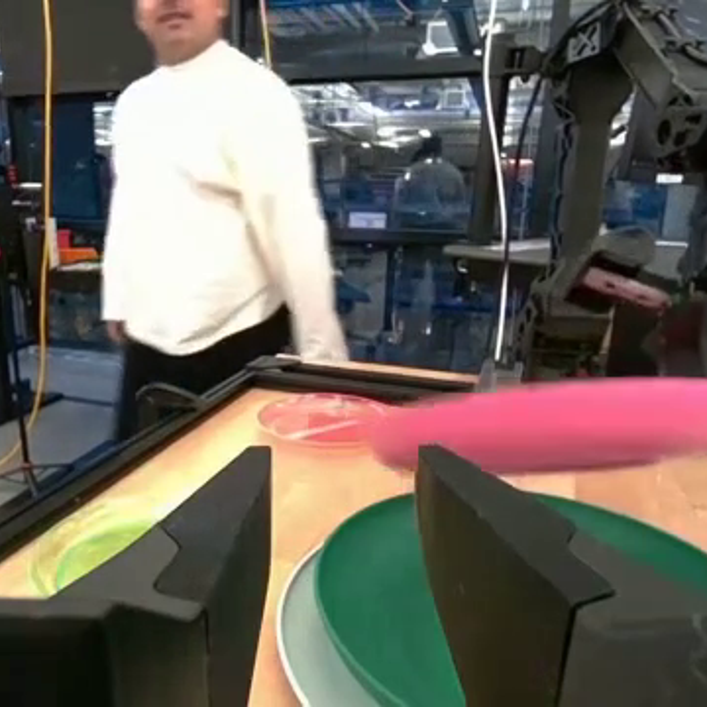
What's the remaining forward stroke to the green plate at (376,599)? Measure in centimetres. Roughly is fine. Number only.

20

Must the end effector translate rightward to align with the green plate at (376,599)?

Yes.

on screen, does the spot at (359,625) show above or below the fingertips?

Below.

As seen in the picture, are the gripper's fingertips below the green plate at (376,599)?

No.

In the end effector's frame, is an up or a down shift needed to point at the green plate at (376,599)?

down

